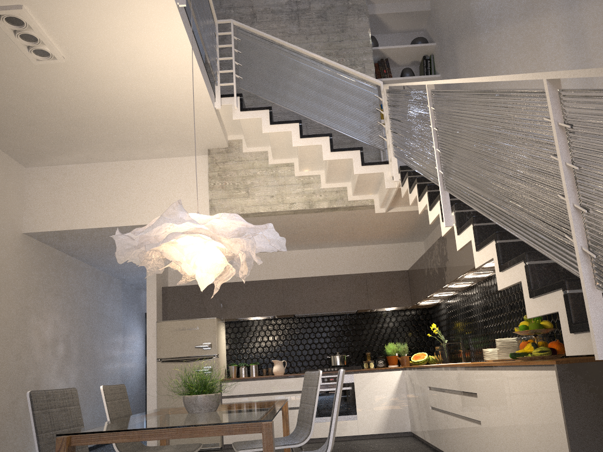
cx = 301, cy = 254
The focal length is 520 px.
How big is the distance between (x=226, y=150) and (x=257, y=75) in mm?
1086

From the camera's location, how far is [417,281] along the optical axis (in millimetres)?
6959

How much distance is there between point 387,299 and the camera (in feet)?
24.4

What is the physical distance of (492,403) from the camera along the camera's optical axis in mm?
3642

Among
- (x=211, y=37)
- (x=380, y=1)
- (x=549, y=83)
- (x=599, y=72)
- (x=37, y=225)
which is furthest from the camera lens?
(x=380, y=1)

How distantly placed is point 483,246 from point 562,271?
0.57 metres

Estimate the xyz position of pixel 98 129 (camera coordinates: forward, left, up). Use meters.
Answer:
(5.49, 2.14, 1.32)

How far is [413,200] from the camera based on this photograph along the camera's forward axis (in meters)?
4.45

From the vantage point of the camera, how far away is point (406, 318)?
7.71 m

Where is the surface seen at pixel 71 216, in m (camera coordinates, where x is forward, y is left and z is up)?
(6.17, 2.72, 0.45)

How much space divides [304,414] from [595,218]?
101 inches

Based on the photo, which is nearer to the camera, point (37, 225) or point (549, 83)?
point (549, 83)

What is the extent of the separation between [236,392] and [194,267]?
4.08 m

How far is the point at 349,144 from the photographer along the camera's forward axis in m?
6.12

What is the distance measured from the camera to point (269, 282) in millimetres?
7514

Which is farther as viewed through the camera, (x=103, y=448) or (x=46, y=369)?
(x=103, y=448)

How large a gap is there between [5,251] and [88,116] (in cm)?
184

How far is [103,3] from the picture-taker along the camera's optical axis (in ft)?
12.1

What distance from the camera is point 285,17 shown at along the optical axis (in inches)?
256

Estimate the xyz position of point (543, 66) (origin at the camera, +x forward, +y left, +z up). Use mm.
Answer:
(3843, -1782, 1386)

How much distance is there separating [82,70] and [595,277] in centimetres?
428

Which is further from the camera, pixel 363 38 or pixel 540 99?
pixel 363 38

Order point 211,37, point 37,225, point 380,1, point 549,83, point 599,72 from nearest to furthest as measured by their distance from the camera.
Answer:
1. point 599,72
2. point 549,83
3. point 211,37
4. point 37,225
5. point 380,1
